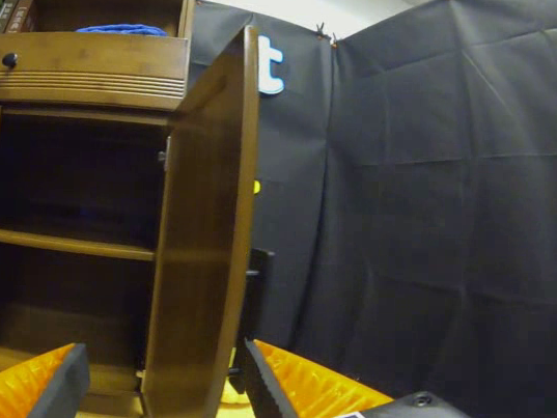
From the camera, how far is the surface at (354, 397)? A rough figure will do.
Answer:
Depth: 0.10 m.
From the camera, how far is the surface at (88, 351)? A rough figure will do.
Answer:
Depth: 0.56 m.
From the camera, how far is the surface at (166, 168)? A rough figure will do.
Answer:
Depth: 0.44 m.
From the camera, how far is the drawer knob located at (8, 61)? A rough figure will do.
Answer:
Depth: 0.33 m.
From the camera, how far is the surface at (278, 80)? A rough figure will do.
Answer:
Depth: 1.19 m.
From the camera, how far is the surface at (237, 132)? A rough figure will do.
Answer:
Depth: 0.21 m.
